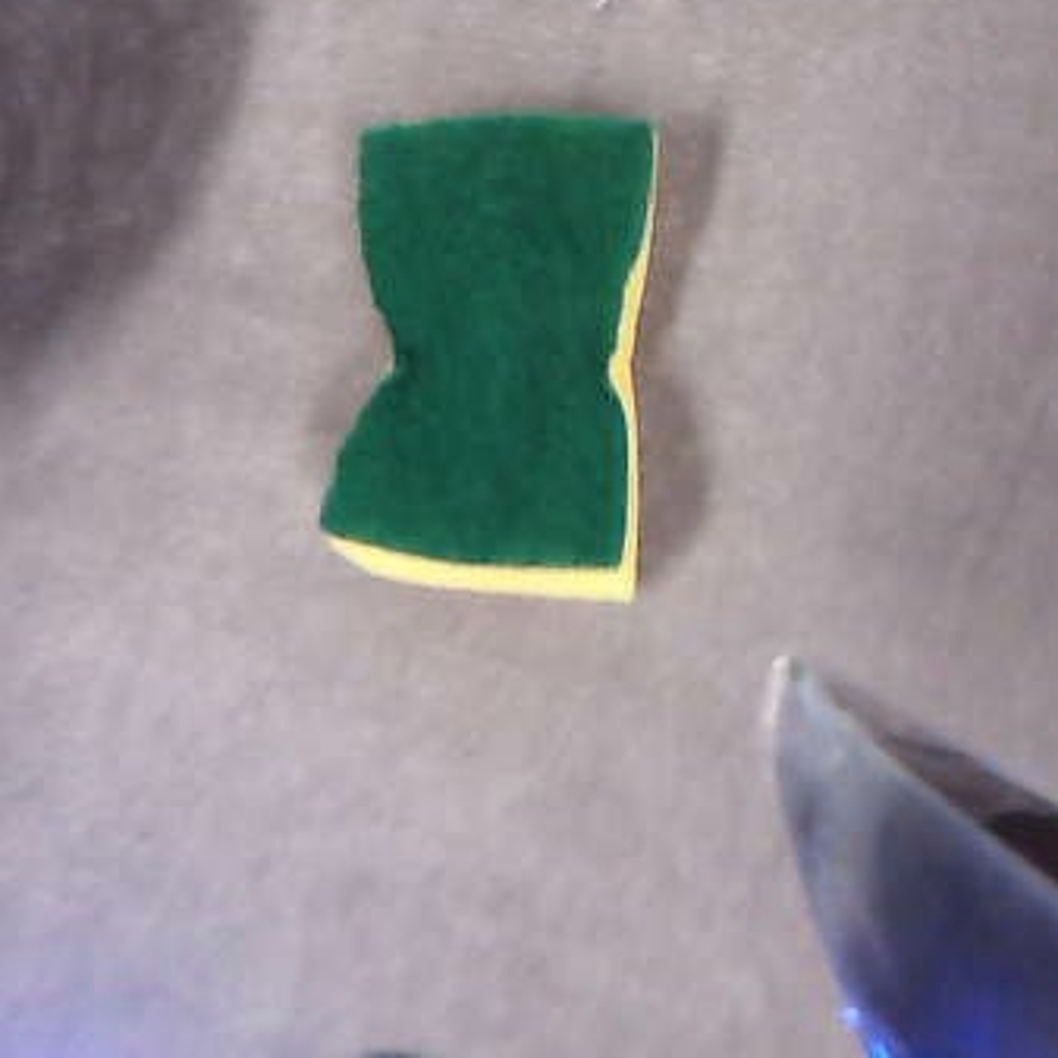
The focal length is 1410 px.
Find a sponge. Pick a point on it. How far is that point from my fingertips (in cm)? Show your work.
Where the fingertips would meet: pixel (368, 698), depth ≈ 13.4 cm
Sponge: pixel (488, 463), depth ≈ 29.3 cm
Forward = object depth - fingertip depth = 29.3 - 13.4 = 15.9 cm
Right of the fingertips ≈ 2.5 cm
Down from the fingertips ≈ -1.8 cm
Distance = sqrt(forward^2 + right^2 + down^2) = sqrt(15.9^2 + 2.5^2 + (-1.8)^2) = 16.2 cm
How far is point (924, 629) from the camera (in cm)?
29.1
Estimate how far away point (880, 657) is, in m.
0.29
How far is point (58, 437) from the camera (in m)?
0.37
